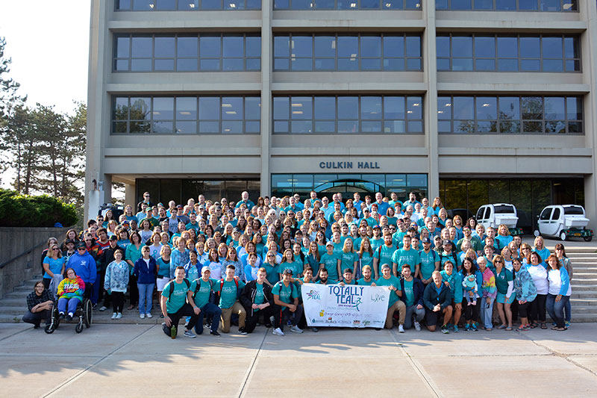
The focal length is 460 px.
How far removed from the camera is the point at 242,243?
11.0 meters

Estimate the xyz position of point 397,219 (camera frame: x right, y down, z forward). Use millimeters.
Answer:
(2705, 572, 12453)

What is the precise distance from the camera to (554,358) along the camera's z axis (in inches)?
300

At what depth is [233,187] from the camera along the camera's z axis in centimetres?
2478

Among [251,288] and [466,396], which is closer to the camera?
[466,396]

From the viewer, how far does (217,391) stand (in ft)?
19.7

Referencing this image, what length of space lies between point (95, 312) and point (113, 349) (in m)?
3.23

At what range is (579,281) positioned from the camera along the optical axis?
1255 centimetres

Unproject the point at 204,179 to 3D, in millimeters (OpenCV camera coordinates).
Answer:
(-5130, -1054, 24734)

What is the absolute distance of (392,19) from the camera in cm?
2261

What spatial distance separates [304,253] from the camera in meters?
10.7

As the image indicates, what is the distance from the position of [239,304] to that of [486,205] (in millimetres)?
16686

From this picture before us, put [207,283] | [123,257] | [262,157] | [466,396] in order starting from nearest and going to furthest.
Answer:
1. [466,396]
2. [207,283]
3. [123,257]
4. [262,157]

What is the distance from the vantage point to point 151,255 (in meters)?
11.0

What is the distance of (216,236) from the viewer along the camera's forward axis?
1134cm

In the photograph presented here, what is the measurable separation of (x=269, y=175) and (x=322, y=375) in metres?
16.1

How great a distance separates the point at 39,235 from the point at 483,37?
2192cm

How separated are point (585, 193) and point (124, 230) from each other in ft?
73.5

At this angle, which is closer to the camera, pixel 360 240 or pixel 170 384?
pixel 170 384

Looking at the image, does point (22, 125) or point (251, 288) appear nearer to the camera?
point (251, 288)

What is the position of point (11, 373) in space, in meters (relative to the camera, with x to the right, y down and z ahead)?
(-4.28, 2.60, 6.79)

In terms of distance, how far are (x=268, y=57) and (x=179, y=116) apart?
211 inches

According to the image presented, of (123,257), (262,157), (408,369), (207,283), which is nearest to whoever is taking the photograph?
(408,369)
